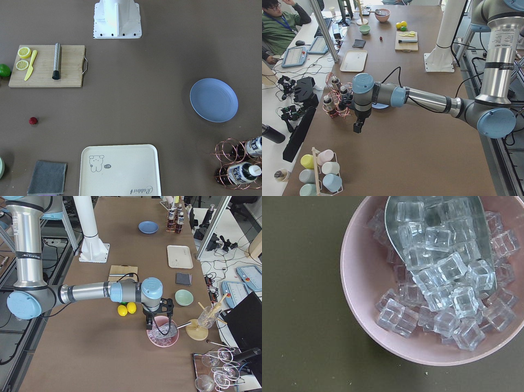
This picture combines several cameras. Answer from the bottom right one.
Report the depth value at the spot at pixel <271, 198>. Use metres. 0.437 meters
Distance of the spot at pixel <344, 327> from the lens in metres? 0.423 meters
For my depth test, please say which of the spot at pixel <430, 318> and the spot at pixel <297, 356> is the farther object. the spot at pixel <297, 356>
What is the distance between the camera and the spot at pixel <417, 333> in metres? 0.355 meters
